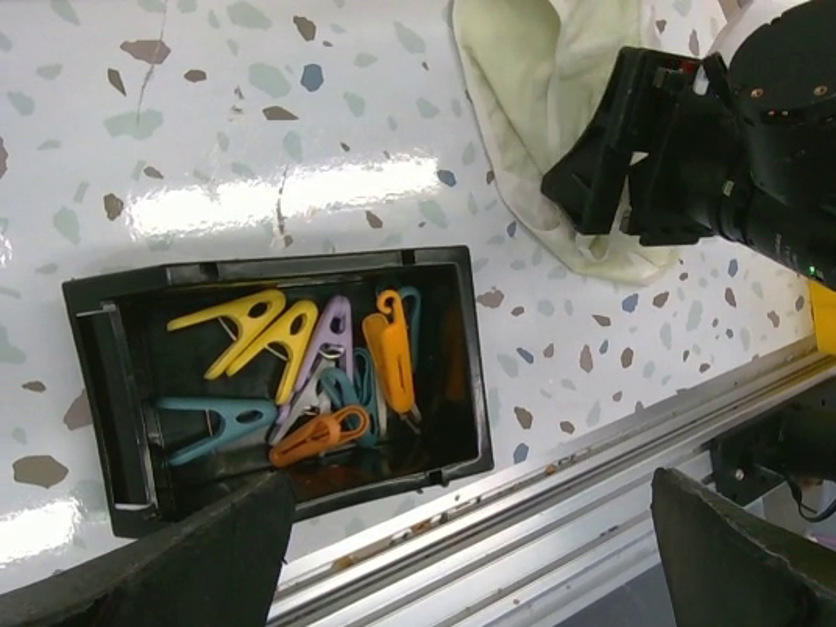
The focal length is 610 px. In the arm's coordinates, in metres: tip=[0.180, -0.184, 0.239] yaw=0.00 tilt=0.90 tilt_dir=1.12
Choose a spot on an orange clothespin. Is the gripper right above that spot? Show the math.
Orange clothespin: pixel (326, 432)
Going straight down, the gripper lands at: (297, 401)
Error right in the picture ≈ 0.010 m
Error up in the picture ≈ -0.016 m
Picture right, in the arm's axes = (cos(yaw), sin(yaw)) = (cos(0.00), sin(0.00)) = (1.000, 0.000)
Picture up, in the arm's axes = (-sin(yaw), cos(yaw)) = (0.000, 1.000)
Move = error right × picture right + error up × picture up = 0.010 × (1.000, 0.000) + (-0.016) × (0.000, 1.000) = (0.010, -0.016) m
New position = tip + move = (0.180, -0.184) + (0.010, -0.016) = (0.190, -0.200) m
Length of the move = √(0.010² + (-0.016)²) = 0.019 m
Lined up (within 0.02 m)? 0.019 < 0.02, so yes
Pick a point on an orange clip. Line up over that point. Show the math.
Orange clip: pixel (384, 334)
Going straight down, the gripper lands at: (297, 401)
Error right in the picture ≈ 0.040 m
Error up in the picture ≈ 0.037 m
Picture right, in the arm's axes = (cos(yaw), sin(yaw)) = (cos(0.00), sin(0.00)) = (1.000, 0.000)
Picture up, in the arm's axes = (-sin(yaw), cos(yaw)) = (0.000, 1.000)
Move = error right × picture right + error up × picture up = 0.040 × (1.000, 0.000) + 0.037 × (0.000, 1.000) = (0.040, 0.037) m
New position = tip + move = (0.180, -0.184) + (0.040, 0.037) = (0.220, -0.147) m
Length of the move = √(0.040² + 0.037²) = 0.054 m
Lined up before moving (within 0.02 m)? 0.054 ≥ 0.02, so no
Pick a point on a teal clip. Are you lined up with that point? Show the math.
Teal clip: pixel (242, 417)
Going straight down, the gripper lands at: (297, 401)
Error right in the picture ≈ -0.028 m
Error up in the picture ≈ -0.008 m
Picture right, in the arm's axes = (cos(yaw), sin(yaw)) = (cos(0.00), sin(0.00)) = (1.000, 0.000)
Picture up, in the arm's axes = (-sin(yaw), cos(yaw)) = (0.000, 1.000)
Move = error right × picture right + error up × picture up = -0.028 × (1.000, 0.000) + (-0.008) × (0.000, 1.000) = (-0.028, -0.008) m
New position = tip + move = (0.180, -0.184) + (-0.028, -0.008) = (0.152, -0.192) m
Length of the move = √((-0.028)² + (-0.008)²) = 0.029 m
Lined up (within 0.02 m)? 0.029 ≥ 0.02, so no
